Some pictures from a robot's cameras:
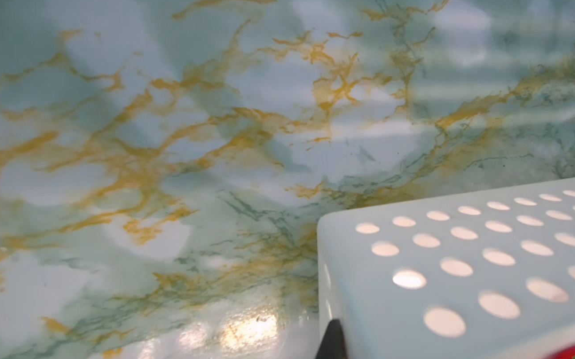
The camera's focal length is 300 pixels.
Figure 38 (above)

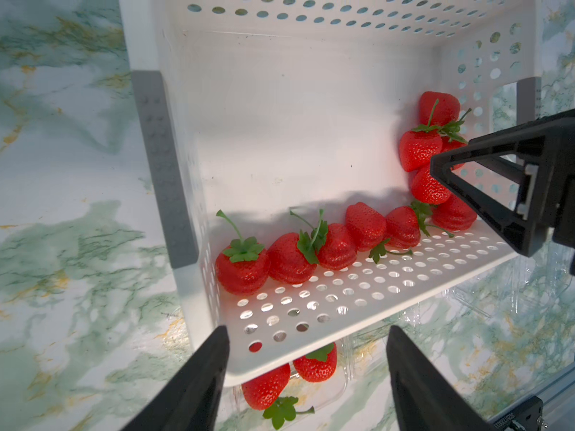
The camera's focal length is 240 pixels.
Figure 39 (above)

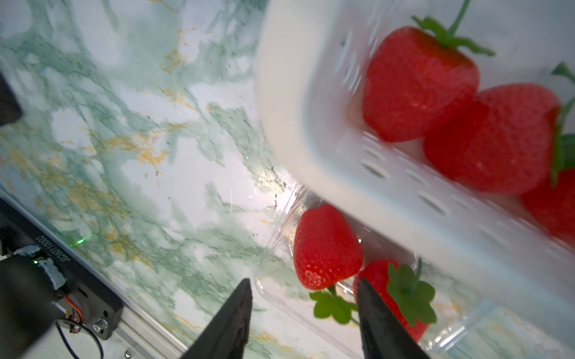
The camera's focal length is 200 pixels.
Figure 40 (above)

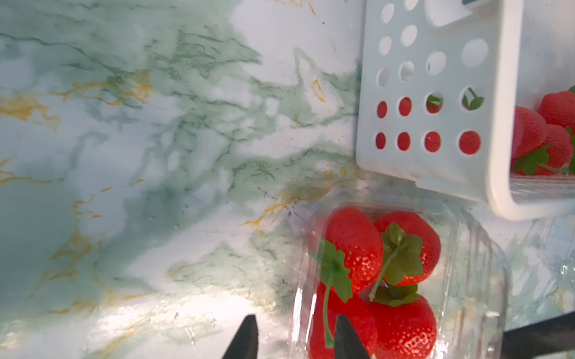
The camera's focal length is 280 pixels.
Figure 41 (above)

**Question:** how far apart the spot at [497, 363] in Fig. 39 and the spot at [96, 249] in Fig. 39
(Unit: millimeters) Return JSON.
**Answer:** {"value_mm": 536}

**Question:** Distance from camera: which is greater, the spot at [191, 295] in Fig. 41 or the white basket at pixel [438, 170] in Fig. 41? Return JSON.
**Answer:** {"value": "spot at [191, 295] in Fig. 41"}

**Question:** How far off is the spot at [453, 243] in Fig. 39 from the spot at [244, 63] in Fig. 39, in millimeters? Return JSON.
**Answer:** {"value_mm": 248}

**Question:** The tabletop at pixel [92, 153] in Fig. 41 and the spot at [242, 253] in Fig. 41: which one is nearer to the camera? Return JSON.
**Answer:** {"value": "tabletop at pixel [92, 153] in Fig. 41"}

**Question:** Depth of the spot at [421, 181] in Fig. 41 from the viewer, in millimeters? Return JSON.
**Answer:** {"value_mm": 119}

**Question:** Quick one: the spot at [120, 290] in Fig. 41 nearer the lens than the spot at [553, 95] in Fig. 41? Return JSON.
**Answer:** {"value": true}

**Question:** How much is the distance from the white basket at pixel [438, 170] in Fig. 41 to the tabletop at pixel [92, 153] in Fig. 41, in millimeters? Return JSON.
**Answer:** {"value_mm": 135}

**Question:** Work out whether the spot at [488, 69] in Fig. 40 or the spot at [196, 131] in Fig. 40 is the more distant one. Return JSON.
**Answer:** {"value": "spot at [196, 131] in Fig. 40"}

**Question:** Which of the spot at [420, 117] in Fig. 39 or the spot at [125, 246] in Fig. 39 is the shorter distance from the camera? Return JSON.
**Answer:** {"value": "spot at [125, 246] in Fig. 39"}

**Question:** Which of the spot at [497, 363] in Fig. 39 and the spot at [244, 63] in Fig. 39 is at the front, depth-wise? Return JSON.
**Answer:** {"value": "spot at [244, 63] in Fig. 39"}

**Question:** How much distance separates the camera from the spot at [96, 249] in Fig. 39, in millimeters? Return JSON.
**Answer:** {"value_mm": 176}

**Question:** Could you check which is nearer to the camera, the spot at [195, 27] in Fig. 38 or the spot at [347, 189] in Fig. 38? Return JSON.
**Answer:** {"value": "spot at [195, 27] in Fig. 38"}

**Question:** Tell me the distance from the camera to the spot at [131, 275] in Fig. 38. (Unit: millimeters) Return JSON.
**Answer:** {"value_mm": 129}

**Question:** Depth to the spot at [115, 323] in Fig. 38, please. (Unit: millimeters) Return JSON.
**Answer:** {"value_mm": 133}

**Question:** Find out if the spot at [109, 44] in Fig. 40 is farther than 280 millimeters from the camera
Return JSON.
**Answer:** {"value": false}

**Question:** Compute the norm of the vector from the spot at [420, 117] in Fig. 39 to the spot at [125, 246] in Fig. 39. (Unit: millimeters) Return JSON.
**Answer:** {"value_mm": 293}

